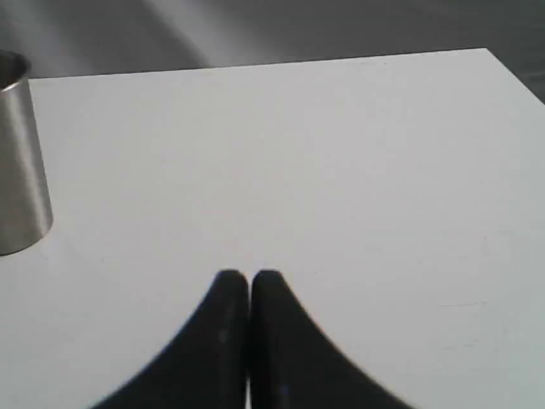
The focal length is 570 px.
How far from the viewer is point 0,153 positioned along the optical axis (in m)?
0.362

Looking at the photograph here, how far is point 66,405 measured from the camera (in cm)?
30.2

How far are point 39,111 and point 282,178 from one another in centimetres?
28.0

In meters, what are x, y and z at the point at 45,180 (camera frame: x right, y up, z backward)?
(-0.167, 0.017, -0.414)

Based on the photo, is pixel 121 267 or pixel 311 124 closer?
pixel 121 267

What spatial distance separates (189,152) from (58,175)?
0.117 meters

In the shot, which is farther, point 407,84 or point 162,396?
point 407,84

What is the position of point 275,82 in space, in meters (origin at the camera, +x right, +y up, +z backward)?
(0.003, 0.141, -0.661)

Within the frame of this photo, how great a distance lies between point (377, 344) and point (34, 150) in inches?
10.22

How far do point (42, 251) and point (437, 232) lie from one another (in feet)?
0.949

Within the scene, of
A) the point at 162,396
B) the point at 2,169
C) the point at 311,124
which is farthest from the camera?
the point at 311,124

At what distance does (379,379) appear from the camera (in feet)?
1.061

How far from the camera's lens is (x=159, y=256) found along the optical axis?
0.402m

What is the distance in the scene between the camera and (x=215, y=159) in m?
0.515

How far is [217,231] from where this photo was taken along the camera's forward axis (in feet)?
1.407

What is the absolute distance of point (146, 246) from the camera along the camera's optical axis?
0.411 metres

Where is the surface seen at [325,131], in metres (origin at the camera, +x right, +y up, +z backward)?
(0.052, 0.072, -0.565)

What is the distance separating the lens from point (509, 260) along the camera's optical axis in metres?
0.411

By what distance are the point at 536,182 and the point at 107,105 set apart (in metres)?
0.422

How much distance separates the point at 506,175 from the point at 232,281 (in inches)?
17.49

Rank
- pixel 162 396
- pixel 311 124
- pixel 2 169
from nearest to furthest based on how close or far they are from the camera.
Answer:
1. pixel 162 396
2. pixel 2 169
3. pixel 311 124

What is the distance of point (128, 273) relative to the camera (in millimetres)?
387

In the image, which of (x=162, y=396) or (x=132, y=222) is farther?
(x=132, y=222)
